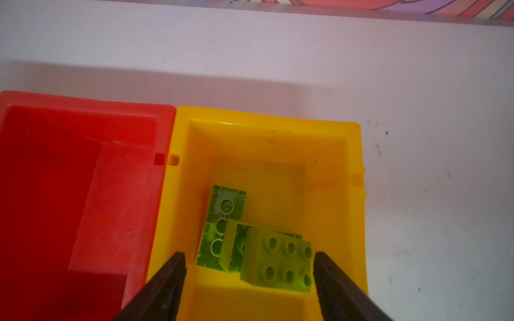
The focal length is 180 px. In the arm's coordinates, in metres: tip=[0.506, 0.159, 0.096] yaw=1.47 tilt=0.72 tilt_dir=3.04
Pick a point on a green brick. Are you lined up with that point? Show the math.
Green brick: at (277, 256)
Spot straight below the gripper: (250, 253)
Offset right in the image ≈ 0.018 m
Offset up in the image ≈ -0.001 m
Image right, in the arm's axes = (cos(yaw), sin(yaw)) = (cos(1.47), sin(1.47)) = (0.101, 0.995)
Image up, in the arm's axes = (-sin(yaw), cos(yaw)) = (-0.995, 0.101)
Move = offset right × image right + offset up × image up = 0.018 × (0.101, 0.995) + (-0.001) × (-0.995, 0.101) = (0.003, 0.018) m
Goal = tip + move = (0.506, 0.159) + (0.003, 0.018) = (0.509, 0.177) m
Length of the move = √(0.003² + 0.018²) = 0.018 m
Lined up (within 0.02 m)? 0.018 < 0.02, so yes
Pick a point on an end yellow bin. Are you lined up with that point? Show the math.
End yellow bin: at (291, 161)
Spot straight below the gripper: (250, 253)
Offset right in the image ≈ 0.040 m
Offset up in the image ≈ 0.070 m
Image right, in the arm's axes = (cos(yaw), sin(yaw)) = (cos(1.47), sin(1.47)) = (0.101, 0.995)
Image up, in the arm's axes = (-sin(yaw), cos(yaw)) = (-0.995, 0.101)
Move = offset right × image right + offset up × image up = 0.040 × (0.101, 0.995) + 0.070 × (-0.995, 0.101) = (-0.066, 0.047) m
Goal = tip + move = (0.506, 0.159) + (-0.066, 0.047) = (0.440, 0.206) m
Length of the move = √((-0.066)² + 0.047²) = 0.081 m
Lined up (within 0.02 m)? 0.081 ≥ 0.02, so no
